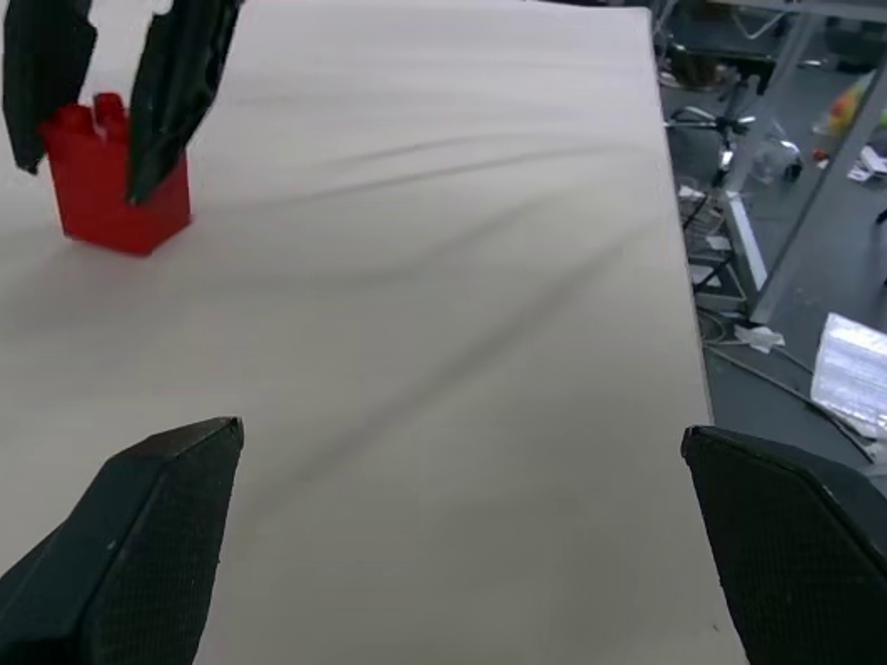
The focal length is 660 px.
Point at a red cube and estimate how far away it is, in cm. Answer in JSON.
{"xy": [111, 167], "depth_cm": 20.8}
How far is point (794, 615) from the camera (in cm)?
7.3
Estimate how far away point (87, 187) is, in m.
0.216
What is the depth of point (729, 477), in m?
0.089
